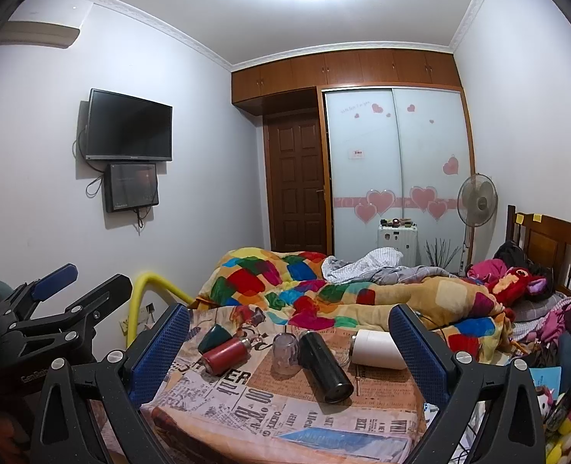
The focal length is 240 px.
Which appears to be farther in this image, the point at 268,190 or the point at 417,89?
the point at 268,190

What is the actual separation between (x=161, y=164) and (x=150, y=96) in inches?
21.95

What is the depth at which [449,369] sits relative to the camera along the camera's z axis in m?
0.06

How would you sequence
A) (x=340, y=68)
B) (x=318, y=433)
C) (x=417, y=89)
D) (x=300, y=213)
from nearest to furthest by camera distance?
(x=318, y=433), (x=417, y=89), (x=340, y=68), (x=300, y=213)

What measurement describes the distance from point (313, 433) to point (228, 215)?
2.38 meters

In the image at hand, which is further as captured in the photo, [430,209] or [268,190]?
[268,190]

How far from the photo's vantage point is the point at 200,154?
2.04 meters

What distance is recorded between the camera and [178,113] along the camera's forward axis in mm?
1694

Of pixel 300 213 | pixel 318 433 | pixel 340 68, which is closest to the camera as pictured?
pixel 318 433

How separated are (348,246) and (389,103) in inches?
60.89

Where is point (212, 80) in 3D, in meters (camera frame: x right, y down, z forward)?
(-0.782, -1.625, 2.079)

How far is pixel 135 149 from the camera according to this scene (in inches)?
49.43

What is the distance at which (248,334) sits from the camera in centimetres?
74.1

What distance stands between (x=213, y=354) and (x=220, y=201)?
80.41 inches

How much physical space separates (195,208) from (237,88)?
5.204ft

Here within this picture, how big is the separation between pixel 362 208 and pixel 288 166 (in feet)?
4.15

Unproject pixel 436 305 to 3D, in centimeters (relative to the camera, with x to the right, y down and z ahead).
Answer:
(53.2, 25.3, 68.6)

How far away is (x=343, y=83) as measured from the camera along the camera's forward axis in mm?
2051

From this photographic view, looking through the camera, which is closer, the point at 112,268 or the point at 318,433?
the point at 318,433

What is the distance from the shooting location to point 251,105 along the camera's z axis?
265.1cm

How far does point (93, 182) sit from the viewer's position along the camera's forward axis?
104.1 cm

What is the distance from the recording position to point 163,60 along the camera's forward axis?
139.5 centimetres

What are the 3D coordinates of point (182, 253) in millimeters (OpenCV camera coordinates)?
(-848, 171, 1833)
